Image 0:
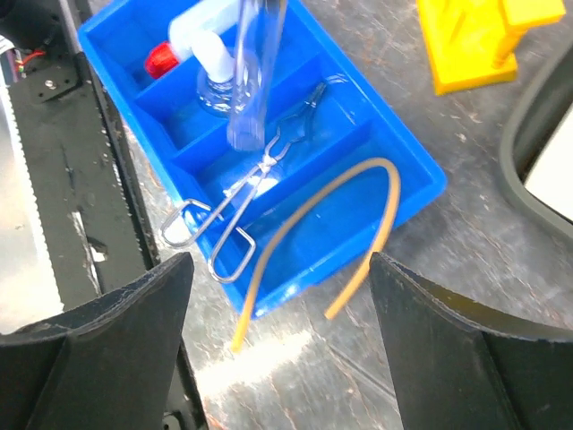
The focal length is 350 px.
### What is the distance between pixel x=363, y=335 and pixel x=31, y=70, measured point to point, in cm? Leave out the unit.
53.1

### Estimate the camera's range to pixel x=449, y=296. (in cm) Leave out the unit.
9.5

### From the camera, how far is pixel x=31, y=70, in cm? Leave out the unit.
46.1

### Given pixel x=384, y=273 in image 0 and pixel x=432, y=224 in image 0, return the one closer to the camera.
pixel x=384, y=273 in image 0

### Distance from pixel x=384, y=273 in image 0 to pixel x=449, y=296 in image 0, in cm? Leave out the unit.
3.3

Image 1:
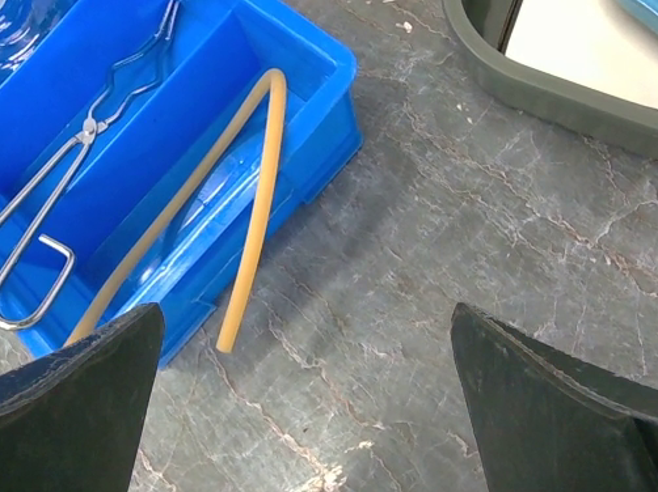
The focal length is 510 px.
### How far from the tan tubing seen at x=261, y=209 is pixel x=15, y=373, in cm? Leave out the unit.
13.7

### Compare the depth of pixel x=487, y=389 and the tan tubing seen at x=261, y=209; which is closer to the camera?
pixel x=487, y=389

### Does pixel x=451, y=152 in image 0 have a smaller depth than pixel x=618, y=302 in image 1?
No.

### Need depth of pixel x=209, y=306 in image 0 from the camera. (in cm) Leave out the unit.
37.7

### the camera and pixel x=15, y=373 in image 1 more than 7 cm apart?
Yes.

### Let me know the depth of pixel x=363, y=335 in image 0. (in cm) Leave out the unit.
34.5

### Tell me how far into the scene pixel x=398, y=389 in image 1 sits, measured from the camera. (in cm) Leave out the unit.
28.0

